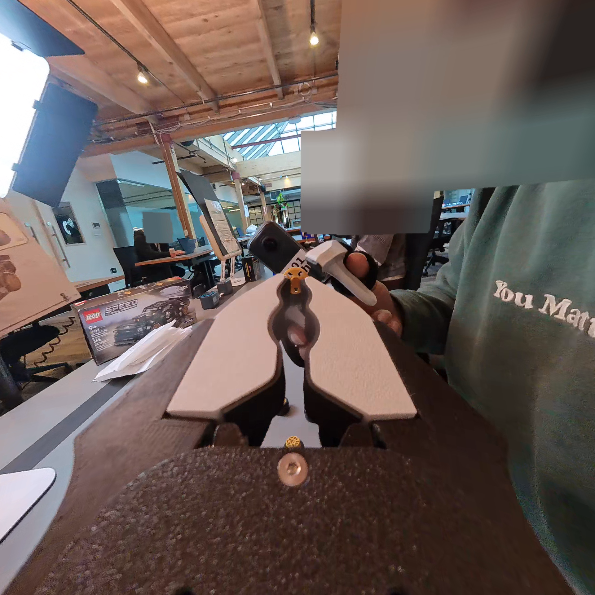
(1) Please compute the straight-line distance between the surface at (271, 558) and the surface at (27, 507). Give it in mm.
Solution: roughly 411mm
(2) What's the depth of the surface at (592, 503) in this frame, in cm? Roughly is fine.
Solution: Roughly 16cm.
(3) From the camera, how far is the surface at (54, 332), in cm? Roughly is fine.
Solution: It's 193cm away.
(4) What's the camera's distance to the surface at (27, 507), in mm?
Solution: 268mm or so.
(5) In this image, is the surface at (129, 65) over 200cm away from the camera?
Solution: Yep.
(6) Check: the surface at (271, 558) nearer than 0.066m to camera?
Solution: Yep.
